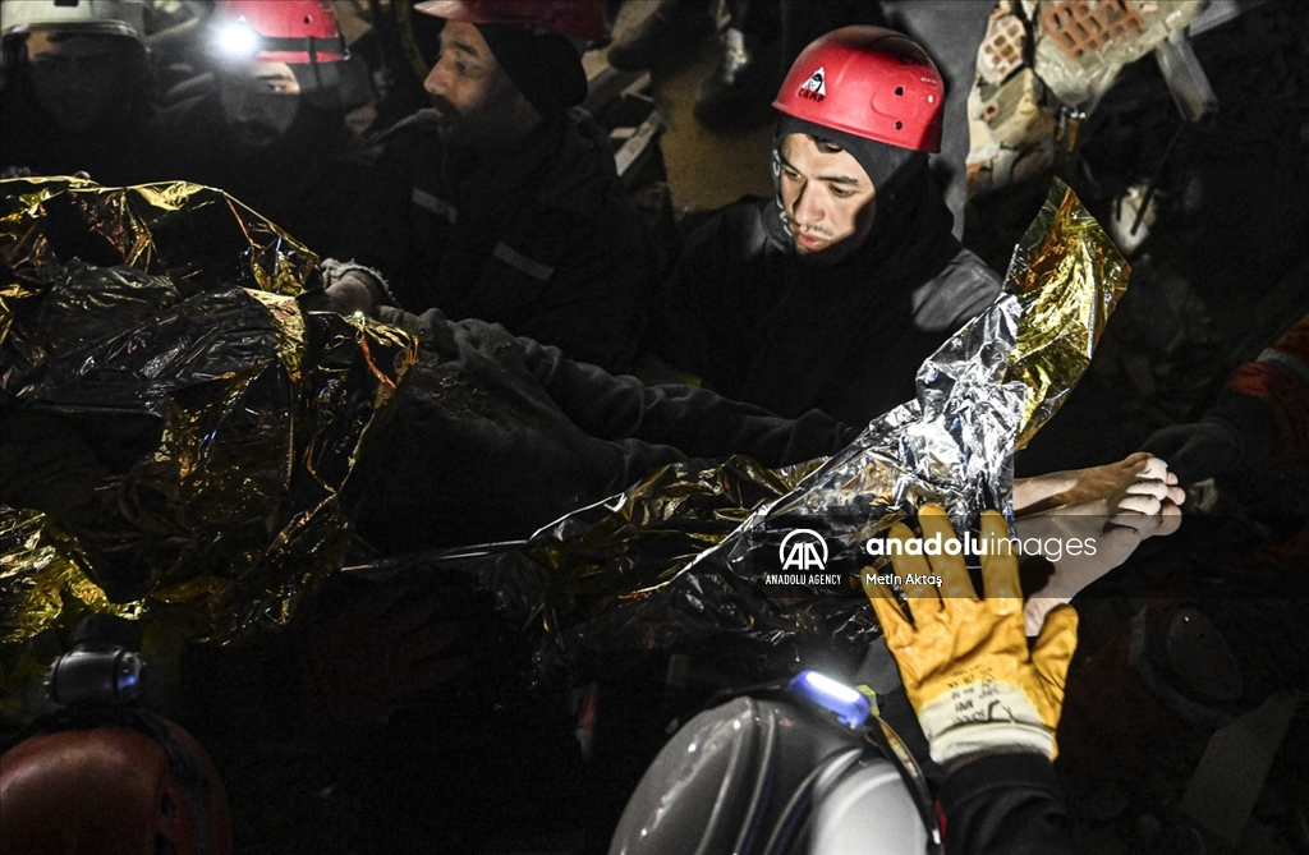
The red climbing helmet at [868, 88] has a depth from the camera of 1.44 m.
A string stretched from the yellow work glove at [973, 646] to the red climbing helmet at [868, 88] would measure 0.75 m.
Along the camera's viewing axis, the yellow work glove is 1.10 m out.
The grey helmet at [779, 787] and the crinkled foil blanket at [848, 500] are 0.30 m apart.
